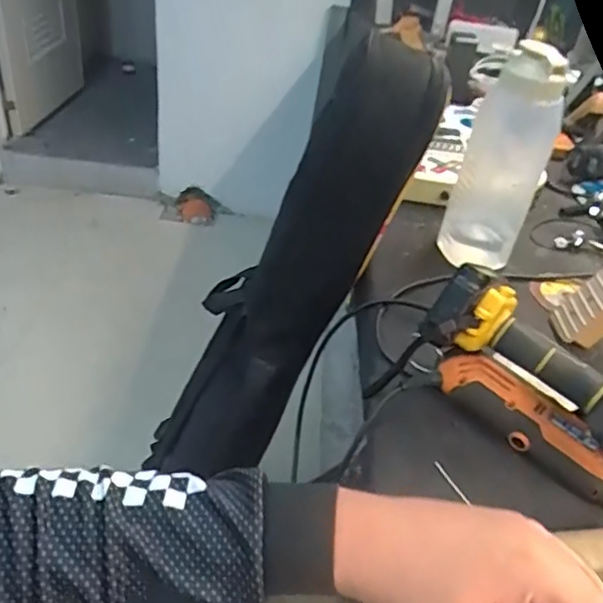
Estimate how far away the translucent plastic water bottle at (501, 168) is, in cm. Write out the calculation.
Opposite edges: (542, 42), (457, 266)
Real span ≈ 29.0 cm
Span in the image = √((542 − 457)² + (266 − 42)²) = 240 px
Focal length ≈ 600 px
Depth = focal length × real span ÷ span in the image = 600 × 29.0 ÷ 240 = 72.5 cm
